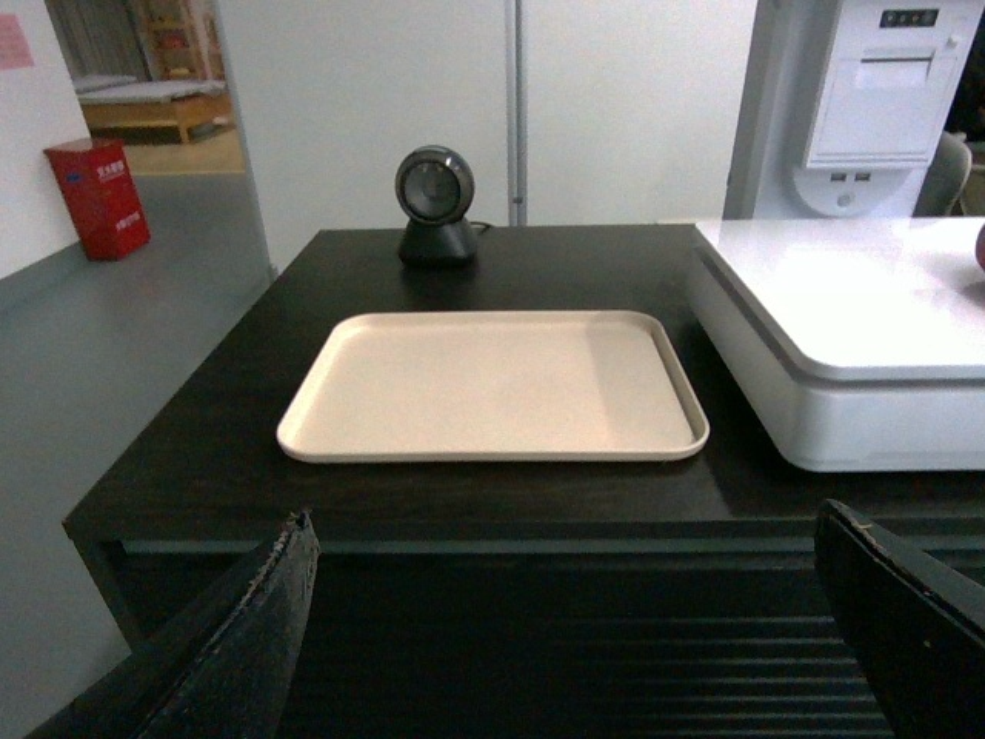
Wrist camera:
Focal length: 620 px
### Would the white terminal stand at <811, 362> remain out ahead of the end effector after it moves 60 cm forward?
no

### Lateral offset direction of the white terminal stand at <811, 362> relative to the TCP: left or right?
right

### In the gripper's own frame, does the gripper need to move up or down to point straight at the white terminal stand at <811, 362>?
down

